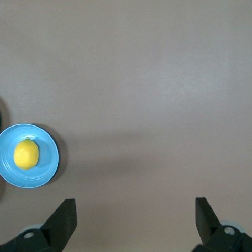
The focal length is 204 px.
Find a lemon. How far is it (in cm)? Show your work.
Location: (26, 154)
Edges: (20, 142), (32, 167)
Apparent size = sqrt((32 - 20)^2 + (167 - 142)^2) = 28 px
Physical size ≈ 8.1 cm
Depth = focal length * physical size / apparent size = 204 * 8.1 / 28 = 59.0 cm
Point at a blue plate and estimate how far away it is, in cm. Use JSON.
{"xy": [46, 168], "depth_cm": 62.9}
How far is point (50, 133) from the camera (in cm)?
62.4
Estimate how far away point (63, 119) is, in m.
0.618
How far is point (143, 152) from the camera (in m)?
0.623
